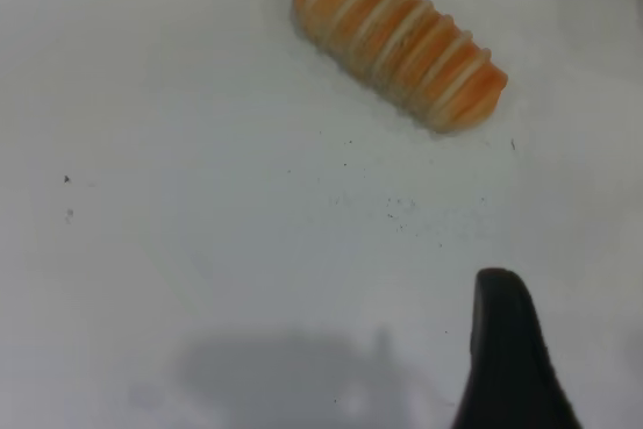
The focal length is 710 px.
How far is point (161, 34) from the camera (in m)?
0.446
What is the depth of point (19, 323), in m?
0.397
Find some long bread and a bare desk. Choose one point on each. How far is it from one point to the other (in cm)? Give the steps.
Long bread: at (399, 40), depth ≈ 41.6 cm
Bare desk: at (165, 104), depth ≈ 43.6 cm
Offset in the image plane ≈ 14.6 cm
Depth offset = 43.6 − 41.6 = 2.0 cm
Distance = √(offset in the image plane² + depth offset²) = √(14.6² + 2.0²) = 14.7 cm
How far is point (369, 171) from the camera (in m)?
0.438
